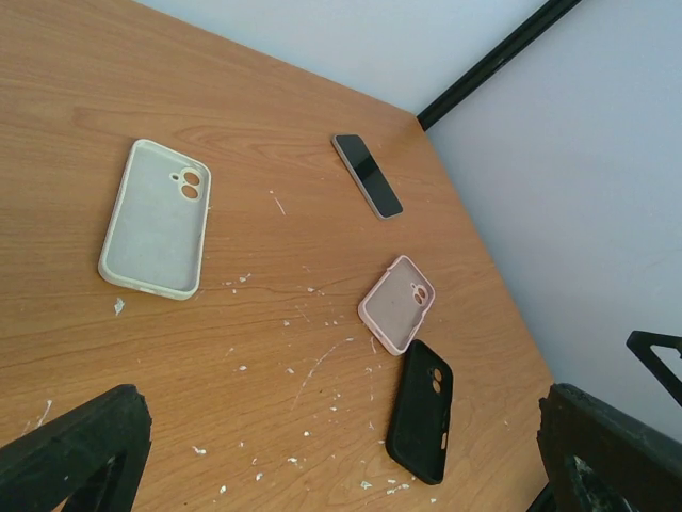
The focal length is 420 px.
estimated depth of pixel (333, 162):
59.9 centimeters
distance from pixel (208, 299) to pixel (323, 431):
15.6 centimeters
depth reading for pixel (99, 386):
27.5 centimeters
